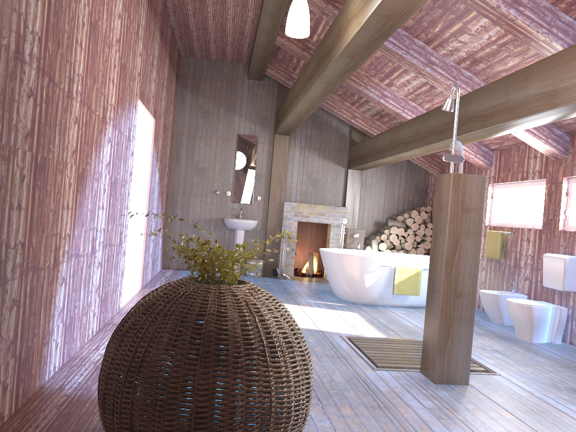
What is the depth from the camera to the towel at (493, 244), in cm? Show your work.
Edge pixels: (494, 230), (492, 258)
True size across the view ≈ 36.4 cm
Size in pixels = √((494 - 492)² + (258 - 230)²) = 28 px
Focal length ≈ 500 px
Distance from the camera = focal length × true size / size in pixels = 500 × 36.4 / 28 = 650.0 cm
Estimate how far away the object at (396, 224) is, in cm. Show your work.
Edge pixels: (387, 222), (405, 225)
True size across the view ≈ 32.6 cm
Size in pixels = √((405 - 387)² + (225 - 222)²) = 18 px
Distance from the camera = focal length × true size / size in pixels = 500 × 32.6 / 18 = 905.6 cm
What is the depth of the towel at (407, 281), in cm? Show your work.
Edge pixels: (393, 281), (421, 281)
True size across the view ≈ 34.5 cm
Size in pixels = 421 - 393 = 28 px
Distance from the camera = focal length × true size / size in pixels = 500 × 34.5 / 28 = 616.1 cm
